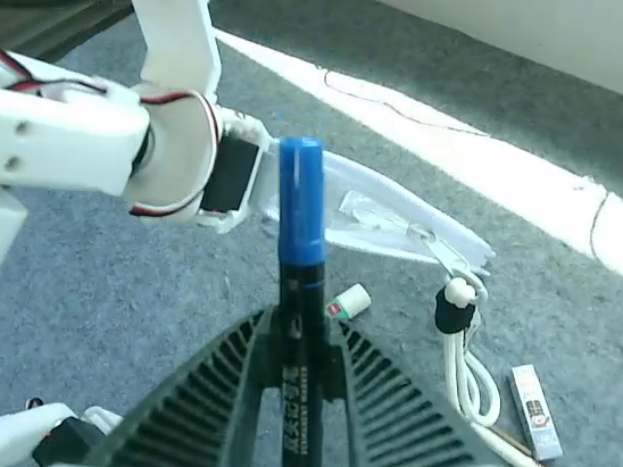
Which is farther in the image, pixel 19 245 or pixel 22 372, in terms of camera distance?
pixel 19 245

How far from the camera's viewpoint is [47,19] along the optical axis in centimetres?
65.8

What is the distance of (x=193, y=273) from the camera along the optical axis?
17.78 inches

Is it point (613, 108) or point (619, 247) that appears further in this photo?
point (613, 108)

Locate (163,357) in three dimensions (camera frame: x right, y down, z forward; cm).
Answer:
(-11.7, 9.8, 41.3)

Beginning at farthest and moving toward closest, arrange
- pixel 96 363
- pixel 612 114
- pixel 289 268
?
pixel 612 114 → pixel 96 363 → pixel 289 268

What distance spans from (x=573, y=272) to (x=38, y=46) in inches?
26.23

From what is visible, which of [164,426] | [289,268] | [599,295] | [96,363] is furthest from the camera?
[96,363]

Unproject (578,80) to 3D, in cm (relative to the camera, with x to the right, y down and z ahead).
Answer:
(27.0, -15.5, 50.8)

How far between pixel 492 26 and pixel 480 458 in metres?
0.556

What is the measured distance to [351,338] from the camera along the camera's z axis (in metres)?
0.119

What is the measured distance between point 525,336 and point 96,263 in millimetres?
370

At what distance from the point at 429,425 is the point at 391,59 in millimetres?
536

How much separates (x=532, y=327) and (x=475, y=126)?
0.691 feet

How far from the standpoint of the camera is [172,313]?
433 millimetres

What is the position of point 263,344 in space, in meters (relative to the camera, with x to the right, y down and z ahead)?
(-0.011, 0.025, 0.117)

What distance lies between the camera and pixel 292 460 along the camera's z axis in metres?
0.125

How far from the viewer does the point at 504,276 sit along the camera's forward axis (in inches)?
15.90

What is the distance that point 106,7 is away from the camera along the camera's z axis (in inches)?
27.31

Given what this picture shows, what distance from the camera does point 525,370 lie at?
1.140ft

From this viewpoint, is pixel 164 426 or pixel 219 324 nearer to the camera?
pixel 164 426

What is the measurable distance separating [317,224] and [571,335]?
325 millimetres

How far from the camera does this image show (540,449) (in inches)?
12.78
